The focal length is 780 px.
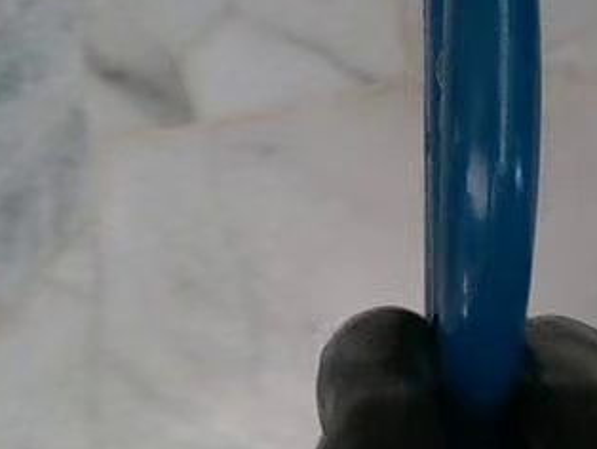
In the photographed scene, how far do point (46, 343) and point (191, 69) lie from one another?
277 mm

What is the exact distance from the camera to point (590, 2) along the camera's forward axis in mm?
596

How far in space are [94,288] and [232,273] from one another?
0.430 ft

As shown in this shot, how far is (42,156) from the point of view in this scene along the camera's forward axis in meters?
0.735

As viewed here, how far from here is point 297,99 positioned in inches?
26.17

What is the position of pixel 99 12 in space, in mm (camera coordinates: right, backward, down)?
(-167, -722, -180)

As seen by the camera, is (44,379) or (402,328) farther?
(44,379)

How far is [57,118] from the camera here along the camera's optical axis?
2.399 feet

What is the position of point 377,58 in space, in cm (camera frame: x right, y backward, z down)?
(6.6, -64.6, -13.4)

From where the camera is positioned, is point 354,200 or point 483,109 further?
point 354,200

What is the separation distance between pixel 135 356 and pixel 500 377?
2.165 ft

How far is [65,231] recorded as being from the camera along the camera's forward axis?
72.6 centimetres

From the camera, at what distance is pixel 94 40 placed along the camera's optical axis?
0.723 metres

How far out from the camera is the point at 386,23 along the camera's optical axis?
0.645 meters

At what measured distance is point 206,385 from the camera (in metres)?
0.680

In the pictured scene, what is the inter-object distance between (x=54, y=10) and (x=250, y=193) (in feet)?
0.789

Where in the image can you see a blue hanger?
(483, 145)

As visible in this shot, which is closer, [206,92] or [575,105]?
[575,105]
